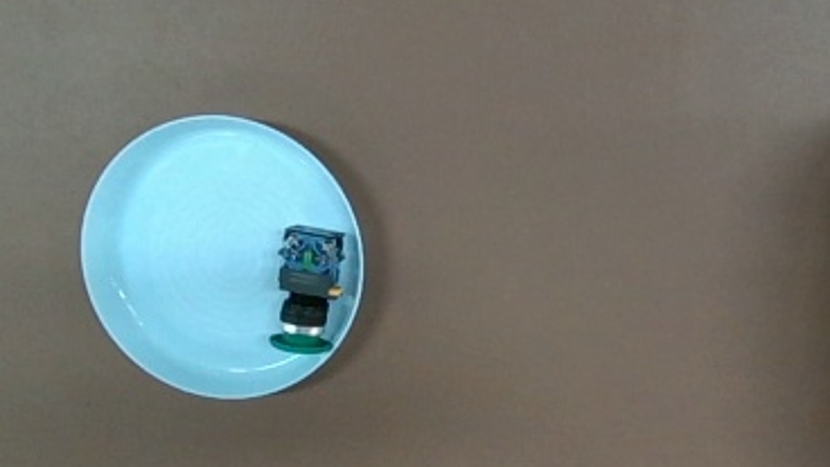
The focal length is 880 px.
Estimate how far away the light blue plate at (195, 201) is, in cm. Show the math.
Real size ~ 18.5 cm
Edges: (222, 116), (222, 398)
Size in the image = 398 - 116 = 282 px
Depth = focal length * real size / size in the image = 880 * 18.5 / 282 = 57.7 cm
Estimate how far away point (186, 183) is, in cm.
57.1
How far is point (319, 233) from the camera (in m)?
0.55
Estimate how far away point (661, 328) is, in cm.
57.2
